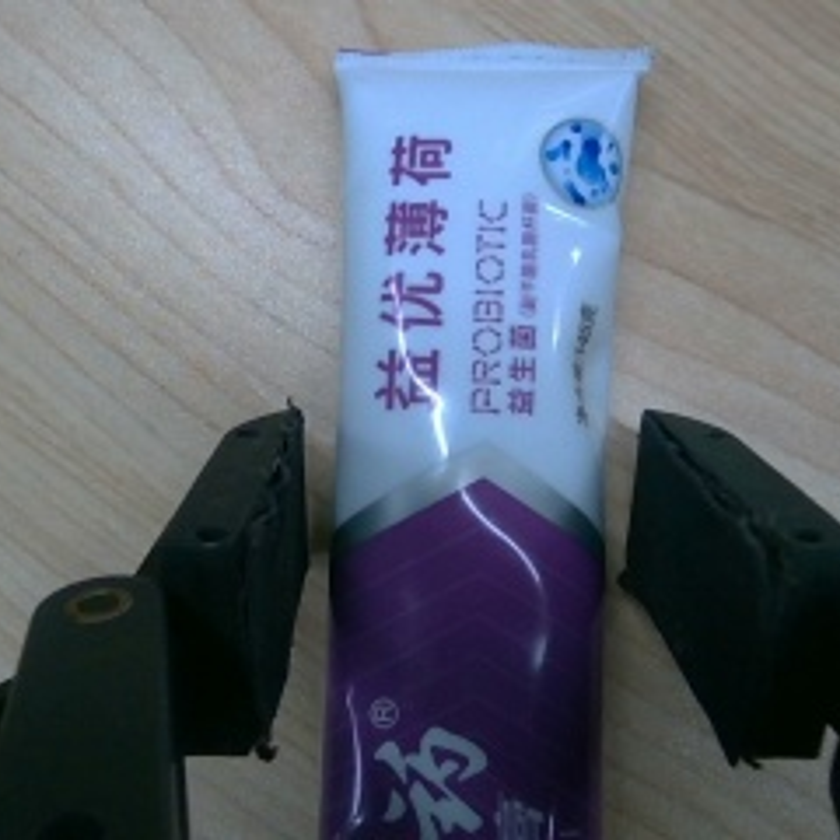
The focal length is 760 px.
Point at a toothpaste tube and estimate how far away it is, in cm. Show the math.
Pixel: (481, 421)
Edge pixels: (337, 440), (602, 446)
Size in the image = √((602 − 337)² + (446 − 440)²) = 265 px
Real size ≈ 3.3 cm
Distance = focal length × real size ÷ size in the image = 760 × 3.3 ÷ 265 = 9.5 cm
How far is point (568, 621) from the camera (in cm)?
9.2
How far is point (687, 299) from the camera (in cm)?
11.4
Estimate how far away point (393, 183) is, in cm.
10.2
